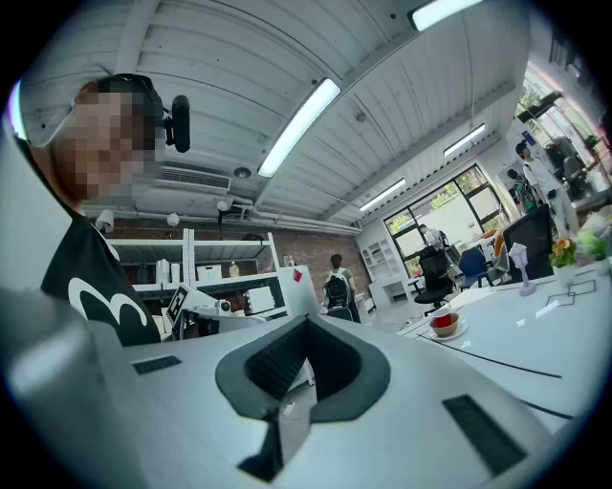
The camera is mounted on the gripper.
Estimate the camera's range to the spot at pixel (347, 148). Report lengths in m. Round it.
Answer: 2.0 m
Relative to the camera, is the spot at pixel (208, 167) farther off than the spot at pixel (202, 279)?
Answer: yes
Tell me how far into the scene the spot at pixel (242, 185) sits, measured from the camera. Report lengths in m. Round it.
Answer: 2.0 m
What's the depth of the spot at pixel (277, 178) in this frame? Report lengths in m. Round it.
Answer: 1.9 m
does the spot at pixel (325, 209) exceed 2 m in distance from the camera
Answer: yes
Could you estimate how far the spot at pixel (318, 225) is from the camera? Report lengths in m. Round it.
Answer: 3.5 m
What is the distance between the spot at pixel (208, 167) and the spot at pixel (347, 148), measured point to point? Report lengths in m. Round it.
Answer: 2.0 m
